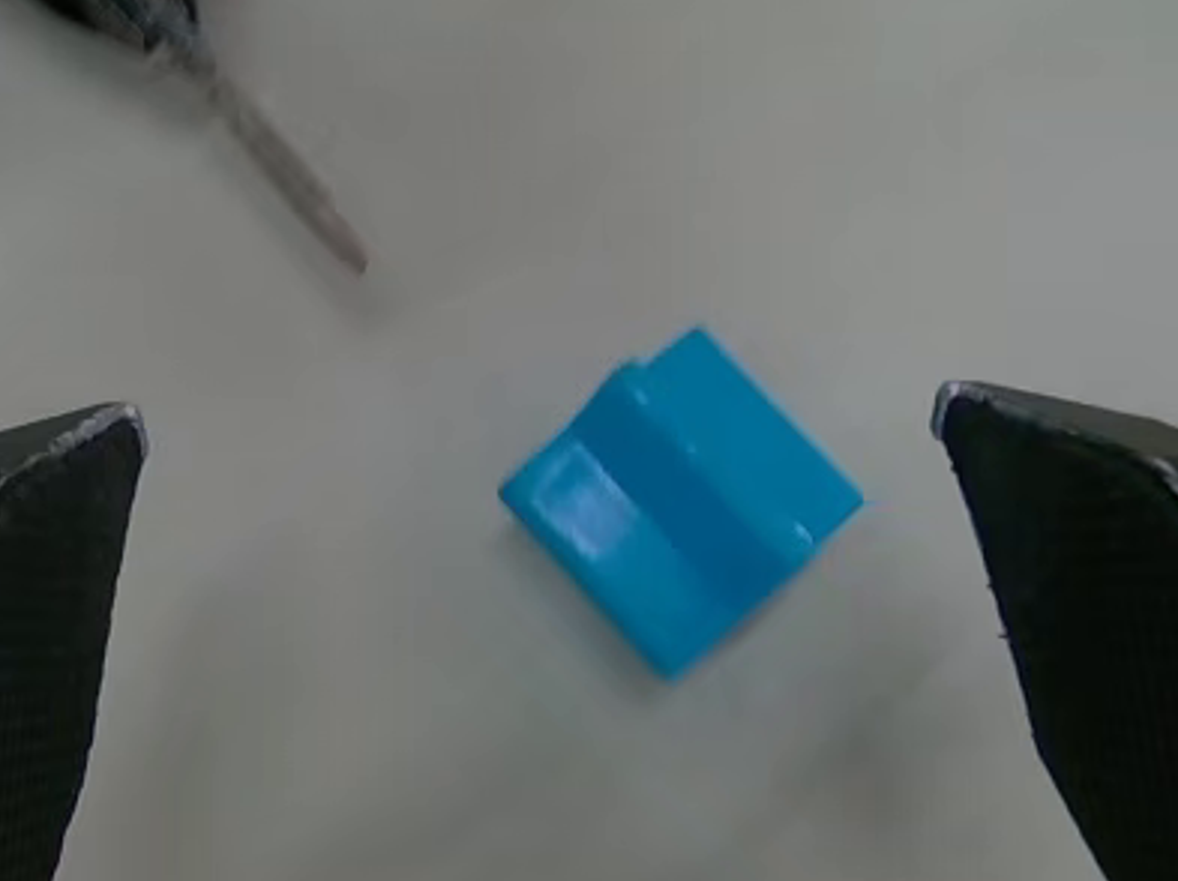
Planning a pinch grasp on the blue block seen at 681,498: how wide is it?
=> 0.030 m
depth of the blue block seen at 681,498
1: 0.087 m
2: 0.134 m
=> 2
